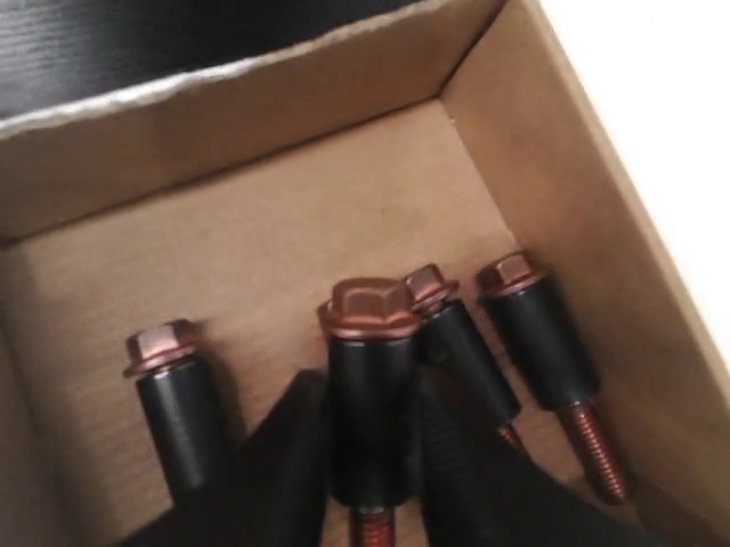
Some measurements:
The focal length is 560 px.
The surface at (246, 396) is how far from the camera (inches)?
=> 5.8
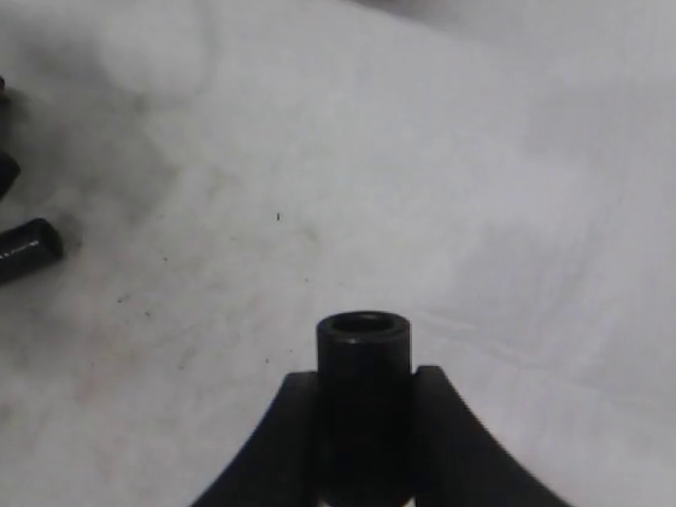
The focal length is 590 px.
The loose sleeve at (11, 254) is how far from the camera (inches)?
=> 7.6
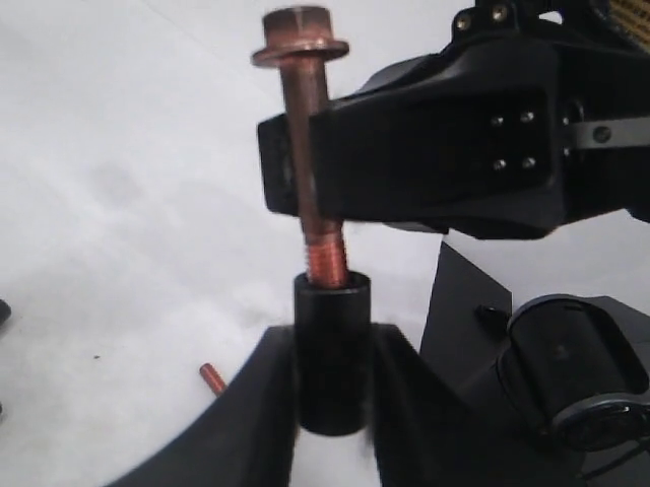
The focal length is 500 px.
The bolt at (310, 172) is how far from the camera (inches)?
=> 4.2
